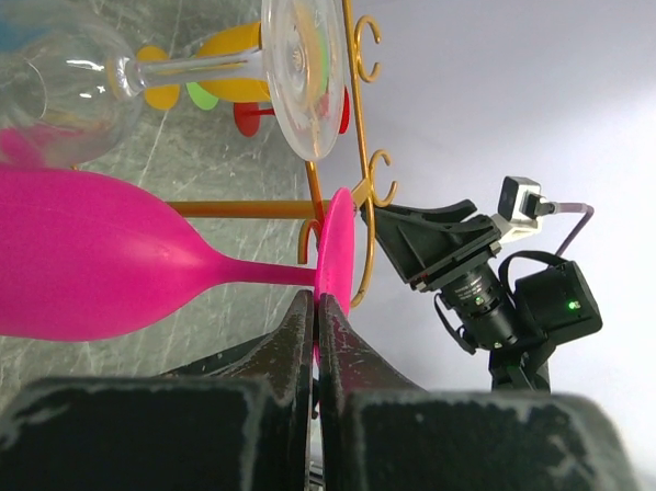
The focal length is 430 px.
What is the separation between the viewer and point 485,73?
2.680 feet

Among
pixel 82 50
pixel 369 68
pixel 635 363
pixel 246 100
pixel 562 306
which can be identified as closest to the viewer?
pixel 82 50

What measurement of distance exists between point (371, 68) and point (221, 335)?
0.624 metres

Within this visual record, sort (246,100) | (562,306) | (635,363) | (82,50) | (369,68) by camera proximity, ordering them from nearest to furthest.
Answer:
1. (82,50)
2. (562,306)
3. (246,100)
4. (635,363)
5. (369,68)

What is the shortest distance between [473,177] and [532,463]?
2.794ft

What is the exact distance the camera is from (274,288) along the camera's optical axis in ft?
2.680

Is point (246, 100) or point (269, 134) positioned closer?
point (246, 100)

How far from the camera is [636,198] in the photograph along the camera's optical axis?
0.725 meters

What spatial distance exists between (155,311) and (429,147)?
29.93 inches

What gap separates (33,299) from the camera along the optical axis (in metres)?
0.170

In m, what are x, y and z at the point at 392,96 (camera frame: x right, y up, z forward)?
(0.133, 0.308, 0.886)

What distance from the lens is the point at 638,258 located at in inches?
28.66

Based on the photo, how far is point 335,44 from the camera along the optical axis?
167 mm

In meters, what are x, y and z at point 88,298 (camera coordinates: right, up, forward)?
(-0.098, -0.022, 0.173)

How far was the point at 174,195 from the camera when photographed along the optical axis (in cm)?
56.2

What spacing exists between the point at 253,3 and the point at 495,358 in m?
0.663

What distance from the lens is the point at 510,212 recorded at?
425mm

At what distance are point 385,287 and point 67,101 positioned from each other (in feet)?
2.533

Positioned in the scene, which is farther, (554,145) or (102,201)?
(554,145)

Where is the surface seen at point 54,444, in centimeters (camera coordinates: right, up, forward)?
(-2.0, -1.5, 3.1)

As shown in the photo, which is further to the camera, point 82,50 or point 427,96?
point 427,96

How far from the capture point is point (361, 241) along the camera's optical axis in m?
0.900

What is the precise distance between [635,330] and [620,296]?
6.3cm
